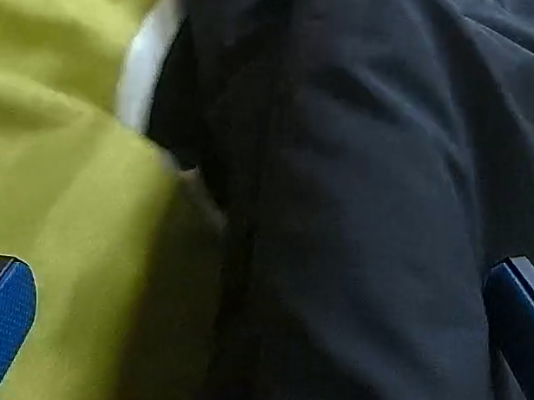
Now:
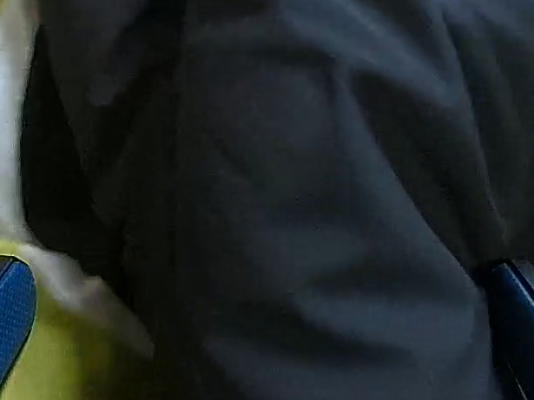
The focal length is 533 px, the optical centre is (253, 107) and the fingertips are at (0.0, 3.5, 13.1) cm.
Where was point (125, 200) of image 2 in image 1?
[228, 139]
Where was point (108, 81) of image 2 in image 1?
[229, 49]
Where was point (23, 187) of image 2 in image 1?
[152, 108]
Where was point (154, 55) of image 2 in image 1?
[264, 33]
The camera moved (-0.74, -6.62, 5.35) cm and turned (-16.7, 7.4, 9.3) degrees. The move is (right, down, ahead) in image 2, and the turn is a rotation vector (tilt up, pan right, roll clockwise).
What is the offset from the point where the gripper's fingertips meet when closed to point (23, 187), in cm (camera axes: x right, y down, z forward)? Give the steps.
Match in image 1: (152, 108)
Lens distortion: noticeable, but triangulation still works here
With the camera's turn undone = (152, 108) rotated by (16.7, -7.4, -9.3) degrees = (61, -30)
Parallax in y = -30 - 187 = -217 px
Pixels from centre = -30 - 107 = -137 px
Depth = (focal length × move down - pixels from centre × move ahead) / parallax = (533 × (-6.62) - (-137) × 5.35) / (-217) = (-3528.46 - (-732.95)) / (-217) = -2795.51 / (-217) = 12.9 cm
Right of the camera ≈ -6.0 cm
Down from the camera ≈ 2.1 cm
Offset = (right, down, depth) - fingertips = (-6.0, 2.1, 12.9) - (0.0, 3.5, 13.1) = (-6.0, -1.4, -0.2) cm
Between the fingers? no
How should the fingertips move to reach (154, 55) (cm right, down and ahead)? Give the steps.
Match in image 1: (264, 33)
Lens distortion: small
With the camera's turn undone = (264, 33) rotated by (16.7, -7.4, -9.3) degrees = (166, -133)
Parallax in y = -133 - 55 = -188 px
Pixels from centre = -133 - 107 = -240 px
Depth = (focal length × move down - pixels from centre × move ahead) / parallax = (533 × (-6.62) - (-240) × 5.35) / (-188) = (-3528.46 - (-1284)) / (-188) = -2244.46 / (-188) = 11.9 cm
Right of the camera = (x - centre x) × depth / focal length = (154 - 253) × 11.9 / 533 = -2.2 cm
Down from the camera = (y - centre y) × depth / focal length = (55 - 107) × 11.9 / 533 = -1.2 cm
Offset = (right, down, depth) - fingertips = (-2.2, -1.2, 11.9) - (0.0, 3.5, 13.1) = (-2.2, -4.7, -1.2) cm
Between the fingers? no
